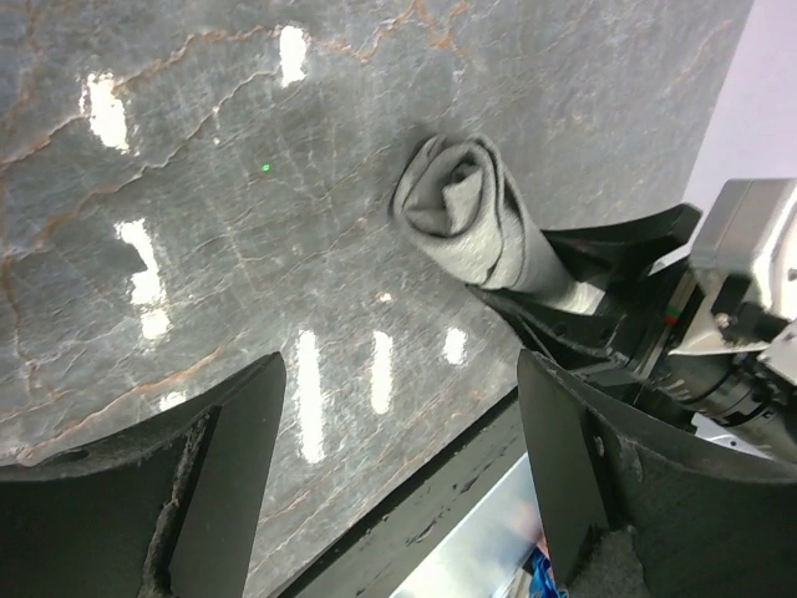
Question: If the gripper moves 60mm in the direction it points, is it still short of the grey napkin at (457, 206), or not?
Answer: Yep

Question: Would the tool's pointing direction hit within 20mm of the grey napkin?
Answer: Nope

